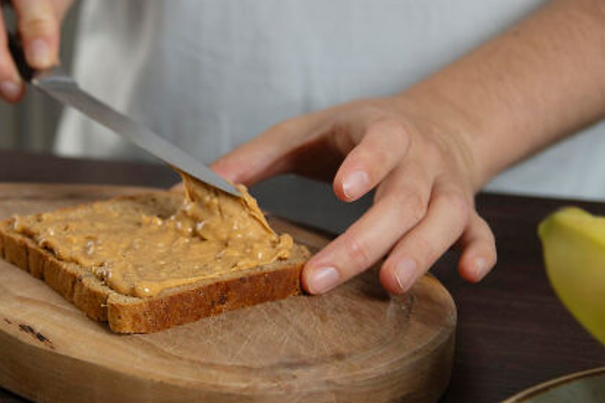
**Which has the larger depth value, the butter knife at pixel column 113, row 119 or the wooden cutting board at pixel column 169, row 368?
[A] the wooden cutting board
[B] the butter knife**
B

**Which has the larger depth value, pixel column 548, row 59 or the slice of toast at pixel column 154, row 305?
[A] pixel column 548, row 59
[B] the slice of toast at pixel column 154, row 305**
A

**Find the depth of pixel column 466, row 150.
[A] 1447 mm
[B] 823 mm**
B

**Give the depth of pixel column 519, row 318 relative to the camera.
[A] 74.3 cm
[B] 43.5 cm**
A

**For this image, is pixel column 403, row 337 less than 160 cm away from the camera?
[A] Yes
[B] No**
A

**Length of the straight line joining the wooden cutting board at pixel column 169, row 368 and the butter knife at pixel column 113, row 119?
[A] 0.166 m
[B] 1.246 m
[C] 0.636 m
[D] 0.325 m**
A

